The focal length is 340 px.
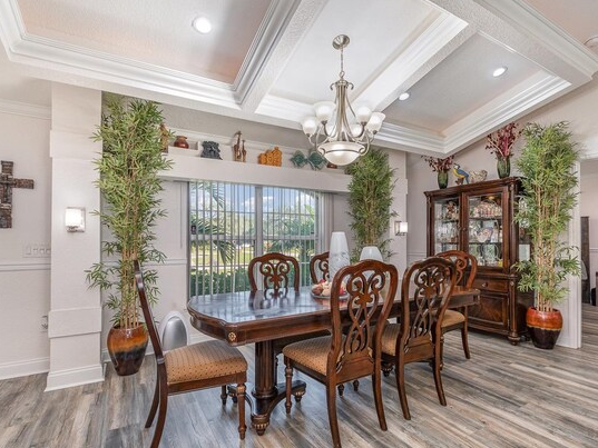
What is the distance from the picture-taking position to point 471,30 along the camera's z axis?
256cm

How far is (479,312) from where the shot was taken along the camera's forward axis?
422cm

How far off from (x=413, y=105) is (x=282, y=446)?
3.82 m

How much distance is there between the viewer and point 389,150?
5.05 metres

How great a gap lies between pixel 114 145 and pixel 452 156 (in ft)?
14.5

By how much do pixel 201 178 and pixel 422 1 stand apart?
265 centimetres

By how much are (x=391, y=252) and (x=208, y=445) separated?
358cm

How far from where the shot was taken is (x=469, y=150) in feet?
16.3

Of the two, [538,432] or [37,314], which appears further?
[37,314]

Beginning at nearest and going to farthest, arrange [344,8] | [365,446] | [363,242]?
[365,446], [344,8], [363,242]

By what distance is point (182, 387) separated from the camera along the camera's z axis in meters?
2.01

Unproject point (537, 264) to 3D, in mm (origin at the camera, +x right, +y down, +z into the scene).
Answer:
(2743, 461, 3785)

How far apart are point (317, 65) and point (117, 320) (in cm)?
302

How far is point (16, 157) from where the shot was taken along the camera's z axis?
3318 mm

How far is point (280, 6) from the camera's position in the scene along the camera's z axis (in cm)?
232

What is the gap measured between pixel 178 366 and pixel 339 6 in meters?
2.77

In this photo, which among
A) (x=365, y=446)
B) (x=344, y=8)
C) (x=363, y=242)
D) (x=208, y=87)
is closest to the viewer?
(x=365, y=446)

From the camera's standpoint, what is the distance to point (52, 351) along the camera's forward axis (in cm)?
300

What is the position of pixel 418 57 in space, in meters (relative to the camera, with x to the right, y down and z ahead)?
(1.06, -1.48, 3.00)

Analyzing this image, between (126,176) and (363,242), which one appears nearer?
(126,176)

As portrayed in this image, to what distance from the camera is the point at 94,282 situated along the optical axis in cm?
313

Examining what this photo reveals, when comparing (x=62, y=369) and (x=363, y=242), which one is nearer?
(x=62, y=369)

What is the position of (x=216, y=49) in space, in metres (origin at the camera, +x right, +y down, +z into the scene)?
(-0.68, -1.47, 2.91)
